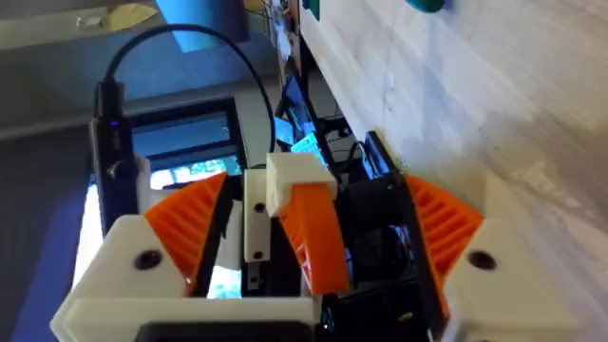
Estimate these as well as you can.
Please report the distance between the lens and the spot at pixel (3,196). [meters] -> 1.959 m.
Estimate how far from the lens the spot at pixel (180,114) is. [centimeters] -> 242.6 cm.
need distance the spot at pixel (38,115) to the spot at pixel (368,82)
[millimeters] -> 2254 mm.
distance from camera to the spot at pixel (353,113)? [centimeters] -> 56.8 cm.
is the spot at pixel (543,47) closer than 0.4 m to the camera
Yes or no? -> Yes.
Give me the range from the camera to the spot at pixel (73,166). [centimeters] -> 209.9 cm.
